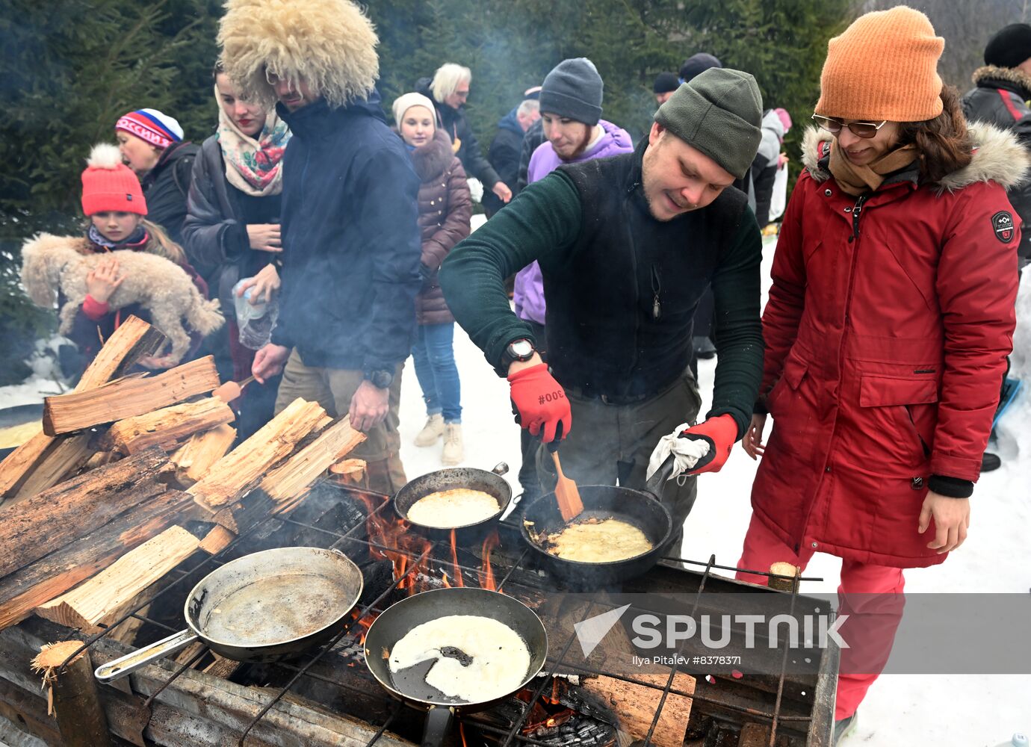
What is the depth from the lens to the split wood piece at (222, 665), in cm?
225.8
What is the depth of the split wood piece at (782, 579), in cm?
240.4
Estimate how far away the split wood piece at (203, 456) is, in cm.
311.7
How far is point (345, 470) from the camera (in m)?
3.197
